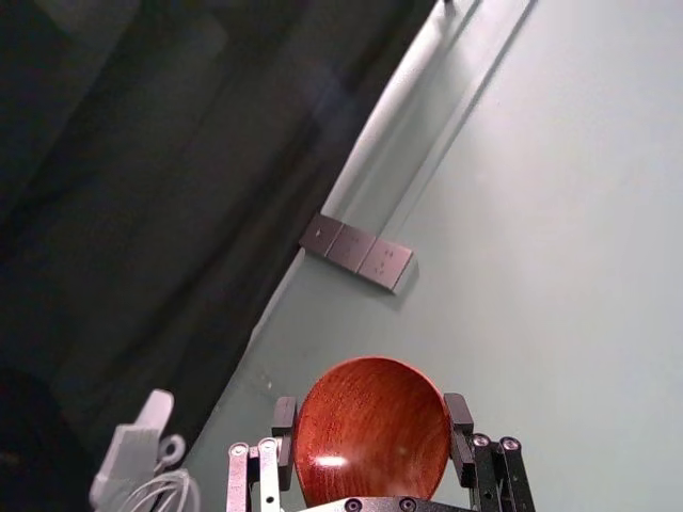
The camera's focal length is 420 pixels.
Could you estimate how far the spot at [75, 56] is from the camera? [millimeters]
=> 639 millimeters or so.
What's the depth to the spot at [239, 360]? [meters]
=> It's roughly 0.939 meters from the lens.
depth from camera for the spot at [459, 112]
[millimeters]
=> I'd say 958 millimeters.
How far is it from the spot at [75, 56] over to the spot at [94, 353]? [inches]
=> It comes to 20.7 inches.
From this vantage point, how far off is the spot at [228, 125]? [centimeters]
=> It's roughly 82.2 centimeters from the lens.
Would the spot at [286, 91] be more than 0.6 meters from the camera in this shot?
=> Yes.
